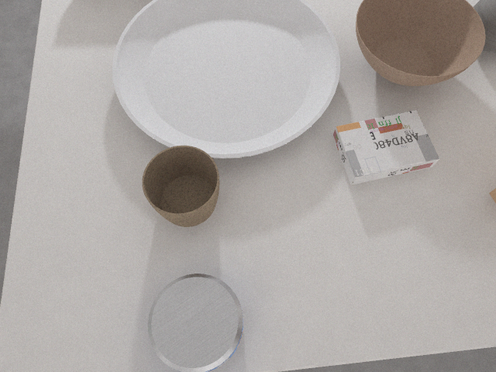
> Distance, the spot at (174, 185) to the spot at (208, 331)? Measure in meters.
0.164
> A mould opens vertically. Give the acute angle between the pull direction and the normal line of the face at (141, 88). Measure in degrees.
28
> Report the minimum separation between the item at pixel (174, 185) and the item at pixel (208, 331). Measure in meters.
0.052
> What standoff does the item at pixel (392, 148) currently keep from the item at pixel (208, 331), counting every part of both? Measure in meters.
0.174
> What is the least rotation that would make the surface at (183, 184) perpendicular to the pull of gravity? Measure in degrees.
0
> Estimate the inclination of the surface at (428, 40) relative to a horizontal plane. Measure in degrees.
47
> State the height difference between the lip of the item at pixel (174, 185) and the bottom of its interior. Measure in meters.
0.053
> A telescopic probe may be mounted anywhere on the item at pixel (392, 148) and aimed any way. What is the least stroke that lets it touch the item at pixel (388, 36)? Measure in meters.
0.027
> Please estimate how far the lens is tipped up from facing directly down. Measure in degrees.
24
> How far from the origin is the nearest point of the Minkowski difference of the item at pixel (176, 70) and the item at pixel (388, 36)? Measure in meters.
0.024
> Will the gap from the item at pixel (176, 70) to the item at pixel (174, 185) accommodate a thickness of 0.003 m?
yes
